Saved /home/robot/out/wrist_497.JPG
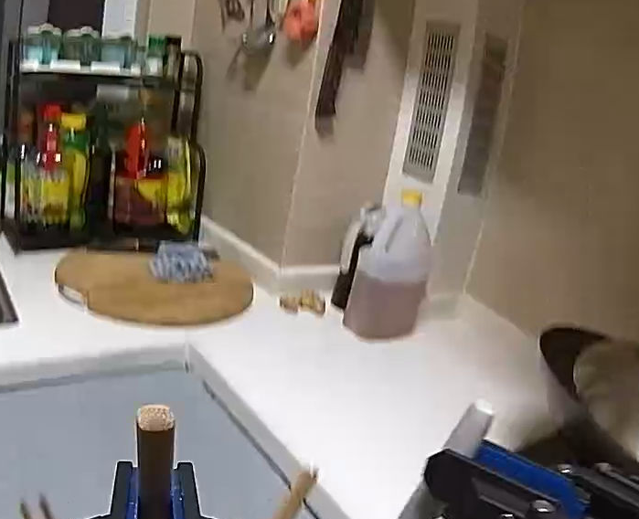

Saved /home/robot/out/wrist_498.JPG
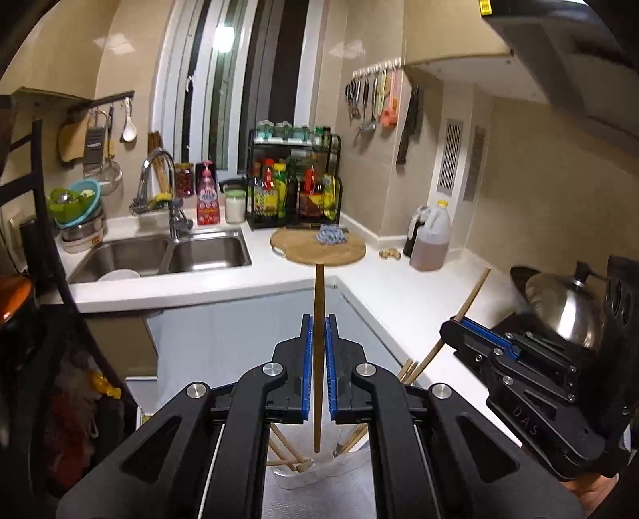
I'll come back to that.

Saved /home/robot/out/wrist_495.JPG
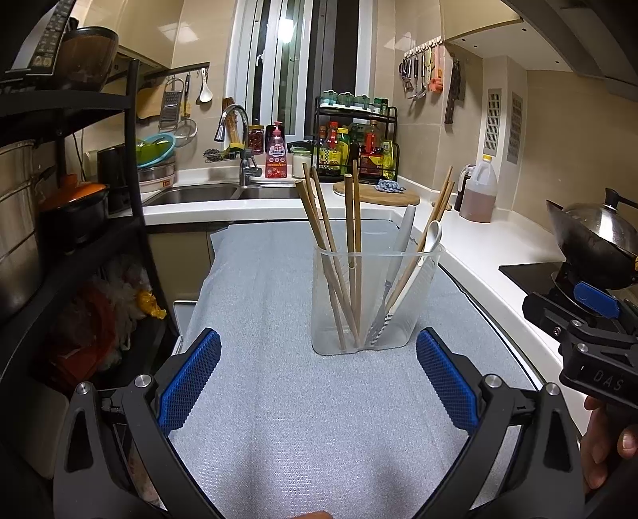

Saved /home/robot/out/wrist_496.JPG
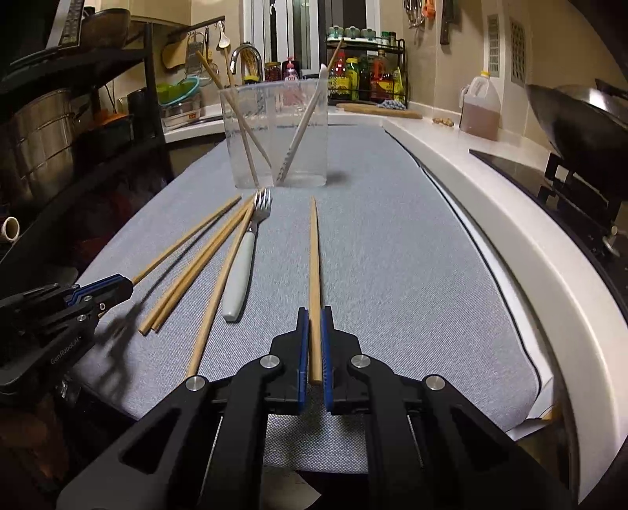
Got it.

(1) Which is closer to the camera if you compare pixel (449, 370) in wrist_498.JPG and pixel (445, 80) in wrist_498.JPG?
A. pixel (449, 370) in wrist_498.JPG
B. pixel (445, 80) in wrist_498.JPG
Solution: A.
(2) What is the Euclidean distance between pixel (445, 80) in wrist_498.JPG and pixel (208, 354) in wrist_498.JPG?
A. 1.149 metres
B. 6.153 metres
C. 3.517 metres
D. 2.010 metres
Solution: A.
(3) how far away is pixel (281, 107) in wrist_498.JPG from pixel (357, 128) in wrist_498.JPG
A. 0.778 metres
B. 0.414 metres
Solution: B.
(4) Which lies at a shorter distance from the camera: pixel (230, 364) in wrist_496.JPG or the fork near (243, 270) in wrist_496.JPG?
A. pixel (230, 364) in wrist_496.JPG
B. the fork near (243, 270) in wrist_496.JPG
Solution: A.
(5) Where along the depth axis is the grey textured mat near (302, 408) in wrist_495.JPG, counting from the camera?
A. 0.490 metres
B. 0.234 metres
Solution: B.
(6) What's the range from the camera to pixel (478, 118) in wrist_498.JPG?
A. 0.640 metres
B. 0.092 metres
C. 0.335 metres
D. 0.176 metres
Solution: A.
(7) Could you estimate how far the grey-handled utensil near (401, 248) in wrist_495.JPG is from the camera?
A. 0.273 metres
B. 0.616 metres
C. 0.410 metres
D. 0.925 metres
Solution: A.
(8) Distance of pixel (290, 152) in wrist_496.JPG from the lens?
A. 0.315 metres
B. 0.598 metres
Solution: A.
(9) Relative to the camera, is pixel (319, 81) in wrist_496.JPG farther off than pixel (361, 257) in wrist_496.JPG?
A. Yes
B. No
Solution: A.
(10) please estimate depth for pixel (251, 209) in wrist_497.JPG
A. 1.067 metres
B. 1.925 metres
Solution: A.
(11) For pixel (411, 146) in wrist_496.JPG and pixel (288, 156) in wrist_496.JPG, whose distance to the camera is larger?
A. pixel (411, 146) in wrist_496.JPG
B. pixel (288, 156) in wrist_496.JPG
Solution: A.
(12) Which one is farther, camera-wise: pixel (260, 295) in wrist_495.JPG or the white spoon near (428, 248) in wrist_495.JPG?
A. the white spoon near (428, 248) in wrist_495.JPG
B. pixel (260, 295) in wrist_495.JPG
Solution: B.
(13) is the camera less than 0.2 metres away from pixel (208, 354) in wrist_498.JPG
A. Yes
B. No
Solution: B.
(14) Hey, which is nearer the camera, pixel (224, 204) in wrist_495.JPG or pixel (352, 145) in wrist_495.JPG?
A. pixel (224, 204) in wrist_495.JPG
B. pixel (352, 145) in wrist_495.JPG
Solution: A.
